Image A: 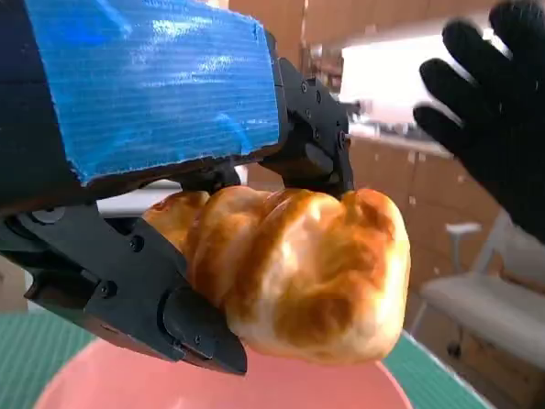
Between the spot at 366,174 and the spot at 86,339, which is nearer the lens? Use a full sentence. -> Checking the spot at 86,339 against the spot at 366,174, the one with less depth is the spot at 86,339.
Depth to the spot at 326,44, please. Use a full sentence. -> Seen from the camera, the spot at 326,44 lies at a depth of 285 centimetres.
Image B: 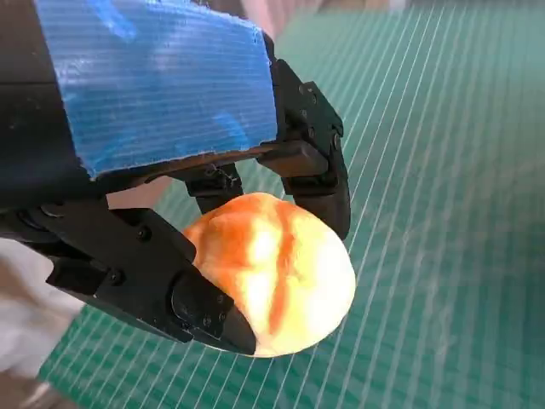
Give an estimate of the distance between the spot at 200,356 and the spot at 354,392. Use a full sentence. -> A string stretched from the spot at 200,356 to the spot at 354,392 would measure 8 centimetres.
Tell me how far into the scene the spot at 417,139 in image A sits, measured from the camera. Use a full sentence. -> The spot at 417,139 in image A is at a depth of 218 centimetres.
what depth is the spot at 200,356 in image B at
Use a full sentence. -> The range from the camera to the spot at 200,356 in image B is 19 centimetres.
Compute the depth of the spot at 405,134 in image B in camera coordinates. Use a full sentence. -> The depth of the spot at 405,134 in image B is 24 centimetres.
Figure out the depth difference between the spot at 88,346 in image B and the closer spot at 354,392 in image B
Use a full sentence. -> Measured from the camera, the spot at 88,346 in image B sits behind the spot at 354,392 in image B by 5 centimetres.
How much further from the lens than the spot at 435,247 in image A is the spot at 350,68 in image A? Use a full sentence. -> Depth-wise, the spot at 350,68 in image A exceeds the spot at 435,247 in image A by 118 centimetres.
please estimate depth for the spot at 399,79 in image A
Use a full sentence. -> The camera sees the spot at 399,79 in image A at a depth of 257 centimetres.
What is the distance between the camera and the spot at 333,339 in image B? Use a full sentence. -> Along the camera's viewing axis, the spot at 333,339 in image B is 17 centimetres out.
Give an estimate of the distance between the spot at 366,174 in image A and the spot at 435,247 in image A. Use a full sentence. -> The direct distance between the spot at 366,174 in image A and the spot at 435,247 in image A works out to 72 centimetres.
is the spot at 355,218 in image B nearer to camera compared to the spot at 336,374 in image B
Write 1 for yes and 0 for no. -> 0
